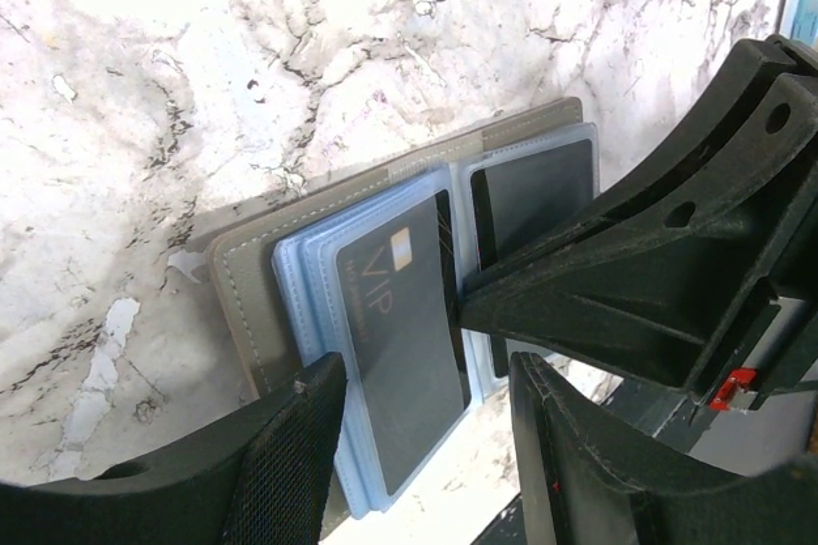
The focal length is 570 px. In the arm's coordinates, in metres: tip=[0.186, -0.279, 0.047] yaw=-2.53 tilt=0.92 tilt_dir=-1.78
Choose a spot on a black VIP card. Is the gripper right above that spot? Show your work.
Black VIP card: at (397, 277)
Going straight down, the gripper lands at: (376, 342)
Gap right in the image ≈ 0.010 m
Gap up in the image ≈ 0.018 m
Image right, in the arm's axes = (cos(yaw), sin(yaw)) = (cos(-2.53), sin(-2.53)) = (-0.819, -0.574)
Image up, in the arm's axes = (-sin(yaw), cos(yaw)) = (0.574, -0.819)
Move = gap right × image right + gap up × image up = 0.010 × (-0.819, -0.574) + 0.018 × (0.574, -0.819) = (0.002, -0.020) m
New position = tip + move = (0.186, -0.279) + (0.002, -0.020) = (0.188, -0.299) m
Distance to move = √(0.002² + (-0.020)²) = 0.02010 m
Lined up (within 0.02 m)? 0.02010 ≥ 0.02, so no
